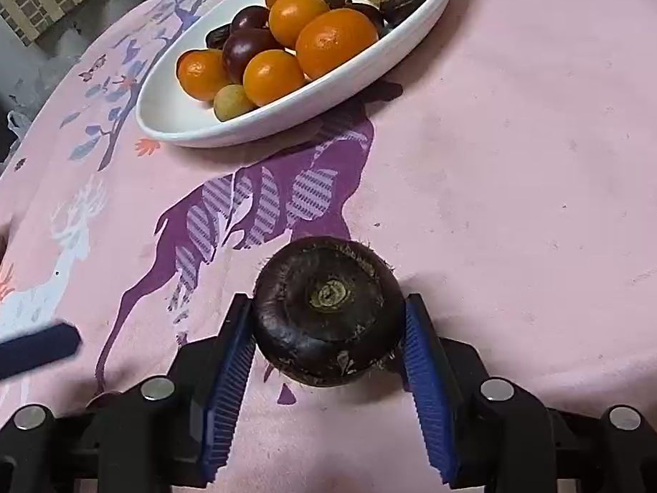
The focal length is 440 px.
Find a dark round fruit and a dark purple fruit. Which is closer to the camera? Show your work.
Dark round fruit: at (328, 303), depth ≈ 11.5 cm
Dark purple fruit: at (252, 18), depth ≈ 29.6 cm
Compare the depths: 11.5 < 29.6
Closer: dark round fruit
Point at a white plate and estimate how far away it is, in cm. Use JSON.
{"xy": [168, 115], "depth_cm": 30.6}
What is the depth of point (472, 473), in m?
0.07
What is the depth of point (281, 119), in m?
0.21
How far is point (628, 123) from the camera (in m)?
0.14
